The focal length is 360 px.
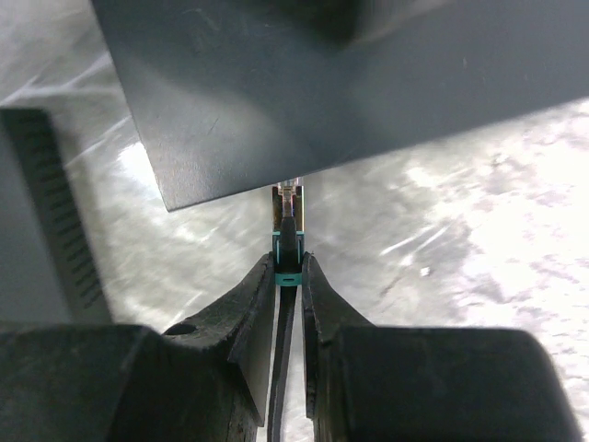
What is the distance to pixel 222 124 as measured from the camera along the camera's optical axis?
112 mm

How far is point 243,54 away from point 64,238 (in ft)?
0.302

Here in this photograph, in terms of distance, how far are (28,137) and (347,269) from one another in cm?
12.7

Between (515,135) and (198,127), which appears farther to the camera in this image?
(515,135)

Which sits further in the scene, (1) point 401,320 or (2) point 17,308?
(1) point 401,320

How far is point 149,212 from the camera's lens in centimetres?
14.5

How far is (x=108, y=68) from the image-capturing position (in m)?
0.129

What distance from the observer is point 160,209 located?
0.145 meters

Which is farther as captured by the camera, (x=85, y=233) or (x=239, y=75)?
(x=85, y=233)

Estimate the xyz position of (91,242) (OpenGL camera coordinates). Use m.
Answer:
(-0.086, -0.010, -0.147)

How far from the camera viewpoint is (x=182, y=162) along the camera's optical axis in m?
0.116

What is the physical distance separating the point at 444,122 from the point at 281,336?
0.103m

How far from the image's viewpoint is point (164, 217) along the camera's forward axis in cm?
14.6

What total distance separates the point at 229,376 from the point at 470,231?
131 millimetres

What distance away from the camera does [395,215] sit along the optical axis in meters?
0.153

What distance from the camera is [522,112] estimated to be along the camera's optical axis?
0.390 ft

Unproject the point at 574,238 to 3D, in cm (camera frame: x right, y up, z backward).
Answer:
(12.4, -0.9, -16.3)

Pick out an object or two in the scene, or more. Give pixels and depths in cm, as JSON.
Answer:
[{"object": "teal boot", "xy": [287, 230], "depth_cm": 13.8}]
